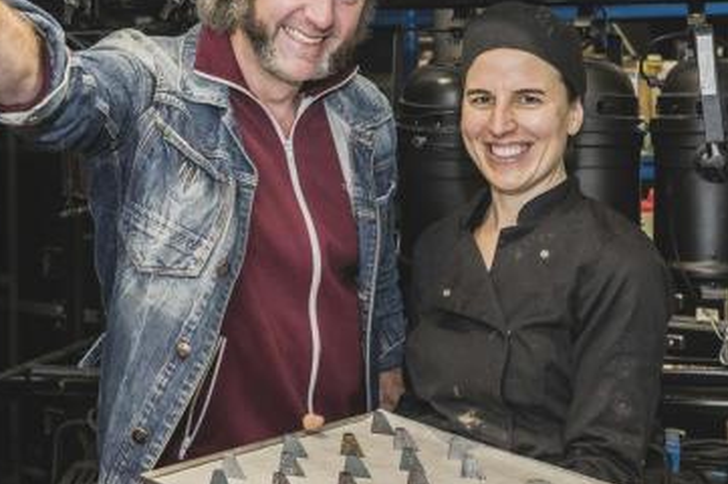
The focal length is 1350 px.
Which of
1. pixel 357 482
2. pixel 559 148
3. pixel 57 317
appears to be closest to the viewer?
pixel 357 482

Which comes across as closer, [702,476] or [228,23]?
[228,23]

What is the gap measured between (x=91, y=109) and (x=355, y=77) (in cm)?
61

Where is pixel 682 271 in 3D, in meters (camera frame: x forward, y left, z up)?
(2.60, -0.59, -0.06)

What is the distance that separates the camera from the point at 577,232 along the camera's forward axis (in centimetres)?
211

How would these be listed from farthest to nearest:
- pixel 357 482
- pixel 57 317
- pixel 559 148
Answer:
pixel 57 317
pixel 559 148
pixel 357 482

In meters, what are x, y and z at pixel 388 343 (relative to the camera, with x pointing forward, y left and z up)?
(2.37, -0.04, -0.18)

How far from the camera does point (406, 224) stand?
258 centimetres

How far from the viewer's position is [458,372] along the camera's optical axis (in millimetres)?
2127

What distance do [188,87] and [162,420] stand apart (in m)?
0.48

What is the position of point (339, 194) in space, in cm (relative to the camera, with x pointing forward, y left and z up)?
(211, 4, 7)

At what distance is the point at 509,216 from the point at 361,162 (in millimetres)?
250

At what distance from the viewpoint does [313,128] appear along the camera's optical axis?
83.1 inches

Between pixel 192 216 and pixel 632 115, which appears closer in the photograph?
pixel 192 216

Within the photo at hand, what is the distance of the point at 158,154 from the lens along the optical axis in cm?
193

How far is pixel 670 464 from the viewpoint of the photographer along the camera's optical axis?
2421 millimetres

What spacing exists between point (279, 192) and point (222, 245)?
0.14m

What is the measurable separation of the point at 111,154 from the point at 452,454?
663mm

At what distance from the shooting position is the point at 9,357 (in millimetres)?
5478

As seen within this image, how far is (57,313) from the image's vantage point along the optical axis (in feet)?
17.5

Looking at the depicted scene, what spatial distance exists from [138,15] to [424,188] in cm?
82

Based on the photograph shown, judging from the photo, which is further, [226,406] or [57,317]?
[57,317]

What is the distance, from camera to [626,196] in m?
2.52
